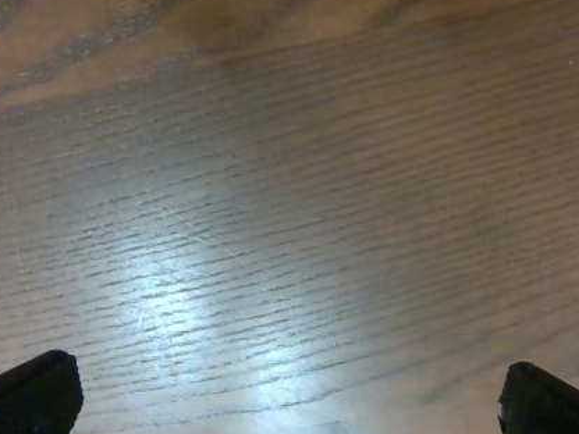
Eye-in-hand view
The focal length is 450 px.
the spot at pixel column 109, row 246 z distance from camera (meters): 0.191
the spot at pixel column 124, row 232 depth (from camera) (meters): 0.189
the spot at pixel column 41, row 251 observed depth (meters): 0.190
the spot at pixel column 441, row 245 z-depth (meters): 0.196
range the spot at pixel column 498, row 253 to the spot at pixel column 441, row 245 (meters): 0.027
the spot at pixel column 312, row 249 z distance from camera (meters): 0.195
